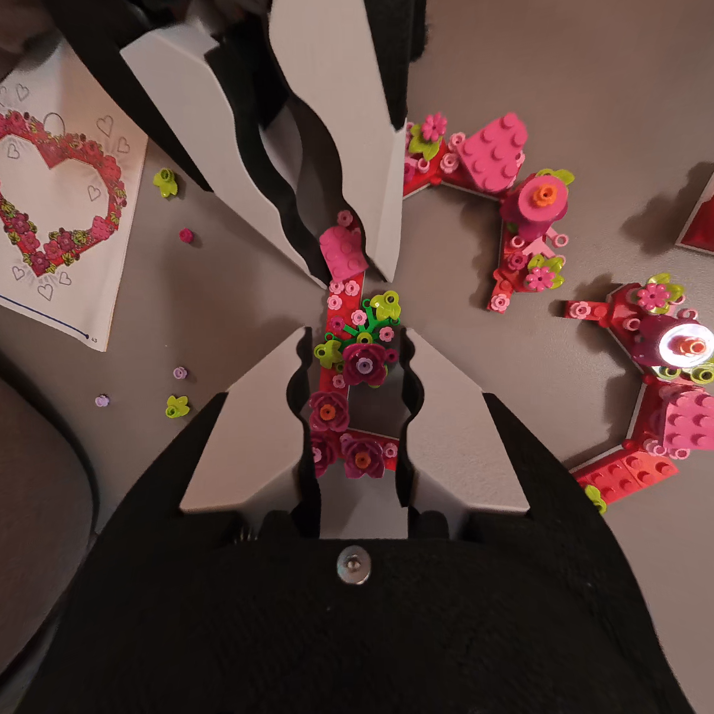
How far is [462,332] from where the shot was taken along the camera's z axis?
0.493 ft

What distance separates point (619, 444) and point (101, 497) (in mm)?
333

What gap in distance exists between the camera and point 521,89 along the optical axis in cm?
12.8

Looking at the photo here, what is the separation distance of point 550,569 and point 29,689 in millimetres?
81

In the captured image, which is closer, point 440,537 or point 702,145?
point 440,537

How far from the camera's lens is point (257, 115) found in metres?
0.102

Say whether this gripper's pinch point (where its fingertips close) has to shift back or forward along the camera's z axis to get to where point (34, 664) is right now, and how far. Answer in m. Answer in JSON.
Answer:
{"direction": "forward", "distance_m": 0.056}

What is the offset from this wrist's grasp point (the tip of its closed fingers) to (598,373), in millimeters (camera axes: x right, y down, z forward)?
(113, 21, -13)

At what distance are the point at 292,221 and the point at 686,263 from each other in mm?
167

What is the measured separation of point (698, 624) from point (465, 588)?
0.682ft

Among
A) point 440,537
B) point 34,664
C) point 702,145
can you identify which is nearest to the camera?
point 440,537

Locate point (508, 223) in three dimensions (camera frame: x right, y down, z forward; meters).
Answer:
(0.064, -0.056, 0.125)

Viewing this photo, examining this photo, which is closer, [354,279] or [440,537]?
[440,537]

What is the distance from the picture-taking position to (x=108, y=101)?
6.63 inches

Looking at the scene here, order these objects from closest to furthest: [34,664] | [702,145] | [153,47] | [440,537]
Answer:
1. [440,537]
2. [153,47]
3. [702,145]
4. [34,664]

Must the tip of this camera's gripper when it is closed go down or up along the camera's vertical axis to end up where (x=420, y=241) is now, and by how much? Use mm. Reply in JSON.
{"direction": "up", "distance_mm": 43}

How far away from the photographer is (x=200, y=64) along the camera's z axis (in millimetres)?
83

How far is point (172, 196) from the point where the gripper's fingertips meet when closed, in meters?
0.132

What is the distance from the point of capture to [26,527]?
16.8 centimetres

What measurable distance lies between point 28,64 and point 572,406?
35.1cm

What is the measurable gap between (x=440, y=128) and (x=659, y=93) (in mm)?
88

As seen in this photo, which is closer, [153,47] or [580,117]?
[153,47]

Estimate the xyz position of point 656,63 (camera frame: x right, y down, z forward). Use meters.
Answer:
(0.117, -0.115, 0.117)

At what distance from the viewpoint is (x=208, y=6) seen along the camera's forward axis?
0.090 metres

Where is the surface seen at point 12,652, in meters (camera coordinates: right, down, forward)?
(-0.199, 0.170, 0.173)

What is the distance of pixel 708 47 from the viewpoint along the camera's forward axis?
0.113m

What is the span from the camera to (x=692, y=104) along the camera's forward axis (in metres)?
0.117
